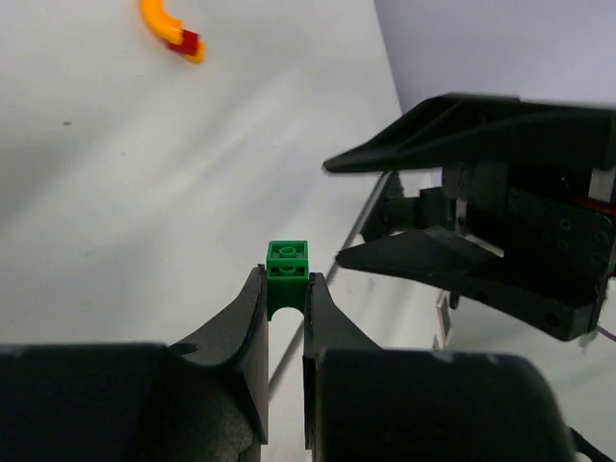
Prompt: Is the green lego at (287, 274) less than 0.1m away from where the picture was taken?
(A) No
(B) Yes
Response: (A)

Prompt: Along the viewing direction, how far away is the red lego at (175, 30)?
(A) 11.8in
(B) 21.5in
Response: (A)

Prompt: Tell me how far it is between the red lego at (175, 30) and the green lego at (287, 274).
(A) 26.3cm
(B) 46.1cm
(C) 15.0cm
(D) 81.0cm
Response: (A)

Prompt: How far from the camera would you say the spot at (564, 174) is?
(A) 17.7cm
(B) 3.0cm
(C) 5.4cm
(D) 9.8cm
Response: (A)

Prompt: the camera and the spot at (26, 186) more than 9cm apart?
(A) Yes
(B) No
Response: (A)

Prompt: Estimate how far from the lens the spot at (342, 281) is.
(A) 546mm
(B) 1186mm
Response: (A)

